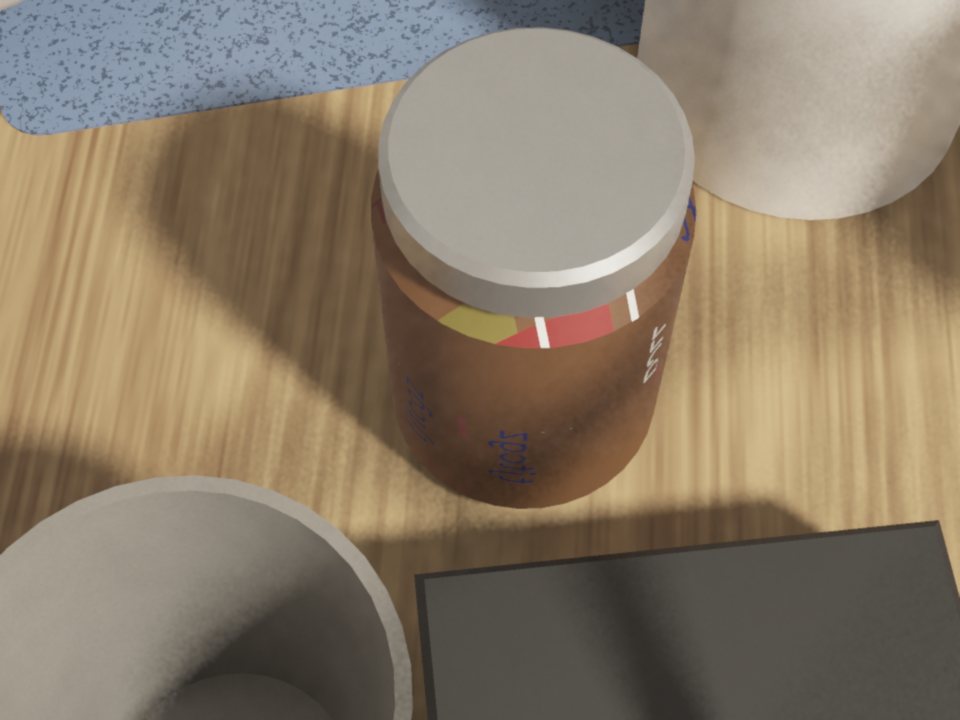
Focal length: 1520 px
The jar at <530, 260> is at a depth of 27.0 cm.
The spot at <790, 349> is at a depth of 38.2 cm.
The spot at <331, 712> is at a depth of 33.3 cm.
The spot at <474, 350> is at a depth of 29.0 cm.
